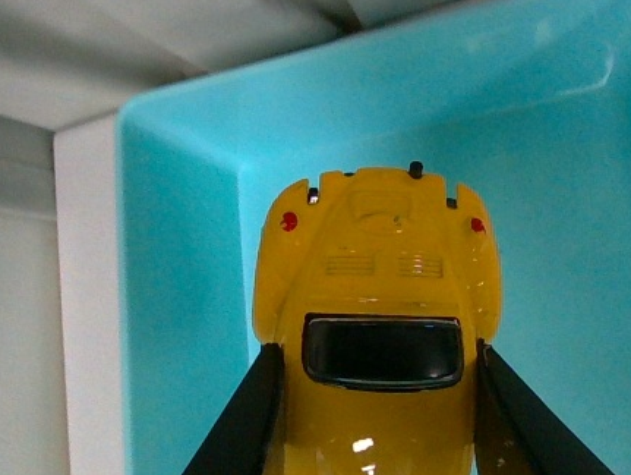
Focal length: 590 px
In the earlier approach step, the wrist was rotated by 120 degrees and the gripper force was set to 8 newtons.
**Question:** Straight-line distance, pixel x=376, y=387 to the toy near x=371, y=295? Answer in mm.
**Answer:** ~14 millimetres

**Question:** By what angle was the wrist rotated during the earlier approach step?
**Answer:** The wrist was rotated by 120 degrees.

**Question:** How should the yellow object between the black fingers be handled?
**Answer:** It should be held firmly but gently by its sides so that its small parts are not damaged.

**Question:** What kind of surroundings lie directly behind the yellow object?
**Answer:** The inside of a blue, open container

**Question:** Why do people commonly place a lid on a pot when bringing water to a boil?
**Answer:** A lid retains heat, so the water boils sooner and less energy is used.

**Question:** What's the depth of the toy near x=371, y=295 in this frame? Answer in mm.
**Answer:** ~91 millimetres

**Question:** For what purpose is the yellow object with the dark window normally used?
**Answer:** It appears to be a toy vehicle, which is normally used for play.

